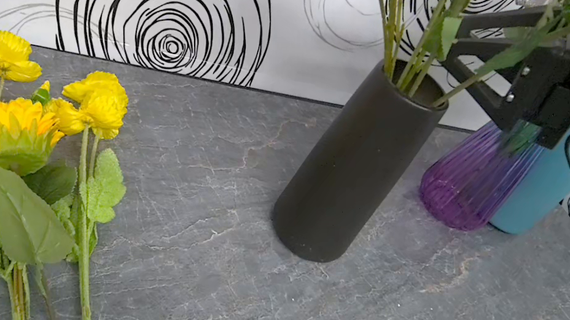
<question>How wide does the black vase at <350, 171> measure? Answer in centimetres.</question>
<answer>7.9 centimetres</answer>
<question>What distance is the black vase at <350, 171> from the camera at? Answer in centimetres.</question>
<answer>38.0 centimetres</answer>
